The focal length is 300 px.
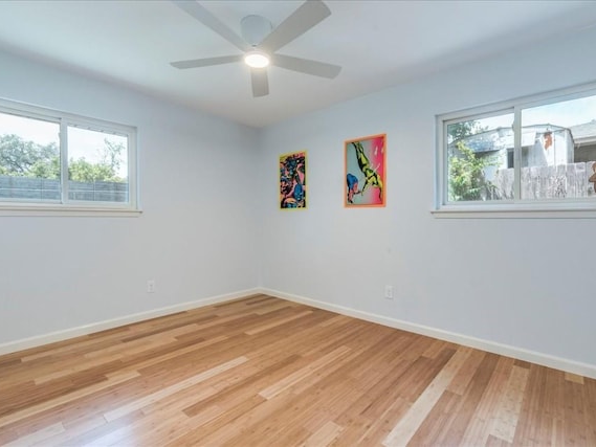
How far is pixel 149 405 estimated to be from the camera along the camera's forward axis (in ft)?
5.94

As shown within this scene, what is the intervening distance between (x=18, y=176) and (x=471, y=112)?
13.2 feet

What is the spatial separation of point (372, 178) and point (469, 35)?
1.45 m

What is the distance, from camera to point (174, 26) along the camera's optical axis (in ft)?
6.90

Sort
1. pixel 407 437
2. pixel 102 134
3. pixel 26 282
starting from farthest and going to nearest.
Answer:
pixel 102 134
pixel 26 282
pixel 407 437

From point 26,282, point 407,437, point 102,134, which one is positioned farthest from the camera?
point 102,134

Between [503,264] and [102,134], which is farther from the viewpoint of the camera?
[102,134]

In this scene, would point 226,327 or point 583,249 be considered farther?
point 226,327

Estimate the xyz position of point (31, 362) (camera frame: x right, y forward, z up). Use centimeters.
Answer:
(-205, 234, -107)

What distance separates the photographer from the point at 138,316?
3.26m

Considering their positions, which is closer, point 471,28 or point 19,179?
point 471,28

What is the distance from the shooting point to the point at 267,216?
14.6 feet

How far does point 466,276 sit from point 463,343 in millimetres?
591

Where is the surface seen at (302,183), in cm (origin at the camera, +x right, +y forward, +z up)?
(5, 396, 52)

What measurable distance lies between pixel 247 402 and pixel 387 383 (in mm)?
933

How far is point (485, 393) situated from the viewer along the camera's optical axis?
1.96 m

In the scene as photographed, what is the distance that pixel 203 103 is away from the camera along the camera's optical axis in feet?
11.6

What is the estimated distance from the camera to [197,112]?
3.79 metres

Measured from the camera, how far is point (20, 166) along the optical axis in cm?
264

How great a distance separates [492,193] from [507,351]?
4.29ft

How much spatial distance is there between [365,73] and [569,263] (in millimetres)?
2237

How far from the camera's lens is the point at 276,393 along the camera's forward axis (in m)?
1.95

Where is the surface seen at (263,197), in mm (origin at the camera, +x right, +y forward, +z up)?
(-509, 4486, 387)
